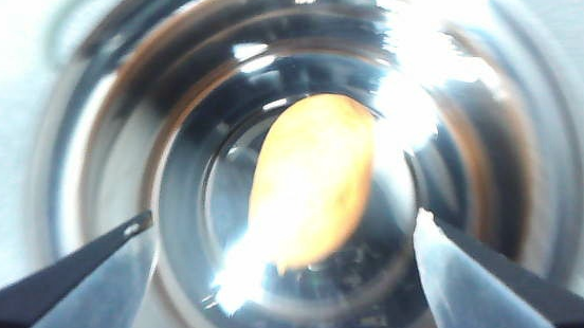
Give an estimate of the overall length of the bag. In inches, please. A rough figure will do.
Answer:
I'd need a view that shows the bag, and this one doesn't.
Give the pixel coordinates of the potato.
Answer:
(312, 180)
